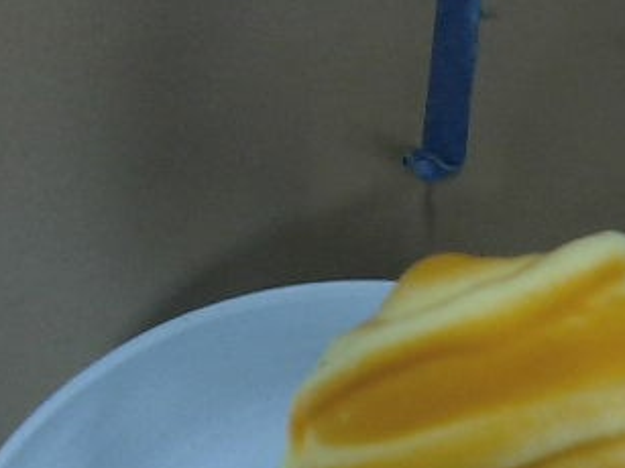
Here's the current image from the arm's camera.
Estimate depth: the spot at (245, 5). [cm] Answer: 21.8 centimeters
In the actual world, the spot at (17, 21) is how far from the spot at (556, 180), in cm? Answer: 12.6 centimeters
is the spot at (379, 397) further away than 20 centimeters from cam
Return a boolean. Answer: False
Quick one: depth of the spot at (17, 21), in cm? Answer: 22.7 centimeters
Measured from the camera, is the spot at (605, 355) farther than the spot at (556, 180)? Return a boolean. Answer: False
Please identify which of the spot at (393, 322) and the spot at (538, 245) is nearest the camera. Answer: The spot at (393, 322)
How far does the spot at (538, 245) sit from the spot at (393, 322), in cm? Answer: 8.1 centimeters
